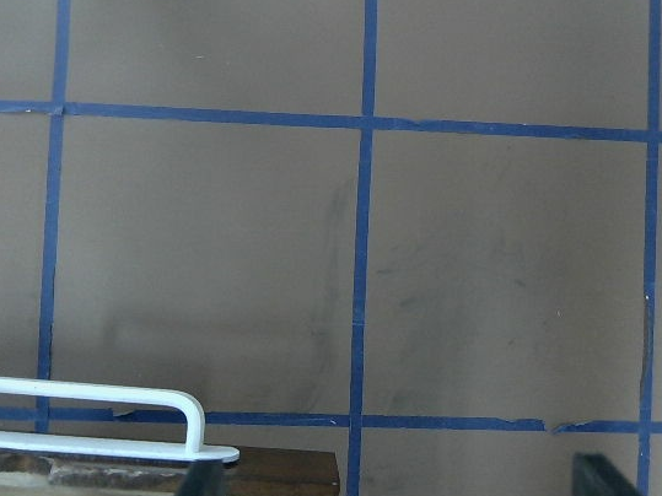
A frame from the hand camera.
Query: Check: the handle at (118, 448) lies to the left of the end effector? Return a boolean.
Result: True
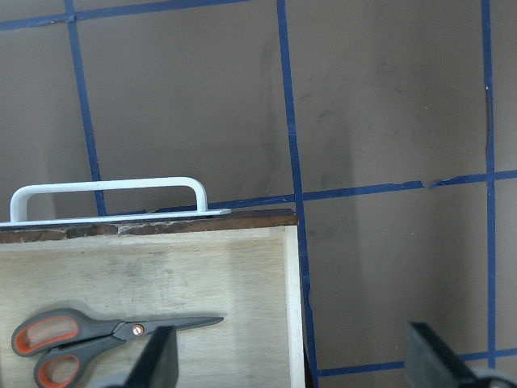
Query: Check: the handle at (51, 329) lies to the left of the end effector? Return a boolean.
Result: True
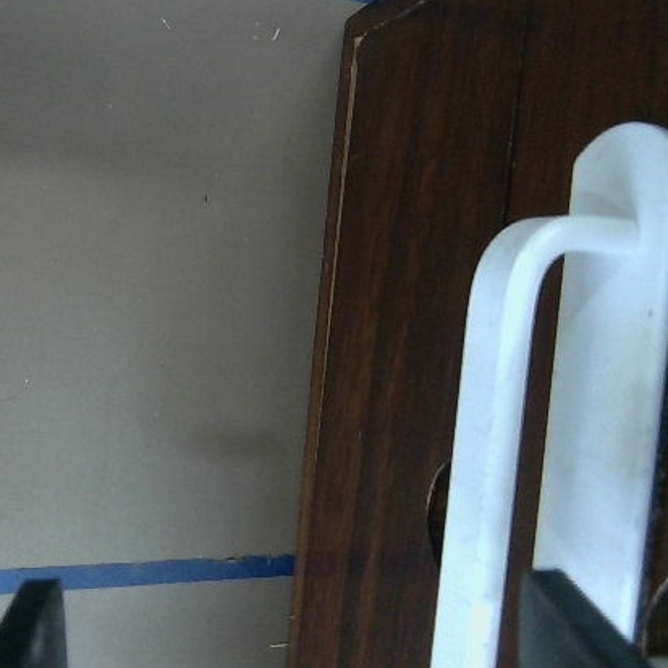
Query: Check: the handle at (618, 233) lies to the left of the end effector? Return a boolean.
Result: False
